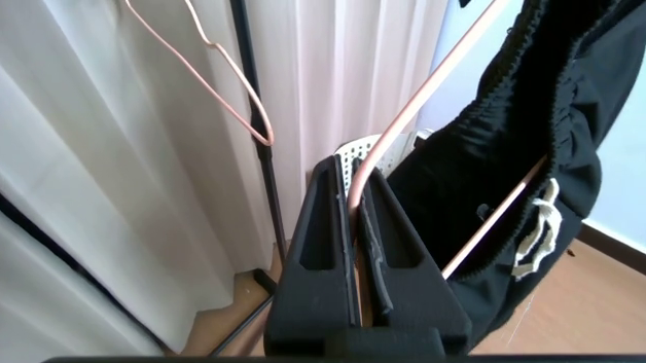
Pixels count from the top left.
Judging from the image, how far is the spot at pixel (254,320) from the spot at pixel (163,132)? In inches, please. ~29.5 inches
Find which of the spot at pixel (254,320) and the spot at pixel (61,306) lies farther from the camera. The spot at pixel (254,320)
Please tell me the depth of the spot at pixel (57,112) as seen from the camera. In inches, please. ~19.9 inches
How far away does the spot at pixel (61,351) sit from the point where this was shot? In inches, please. ~28.7 inches
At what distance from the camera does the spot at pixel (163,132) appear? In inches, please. ~26.7 inches
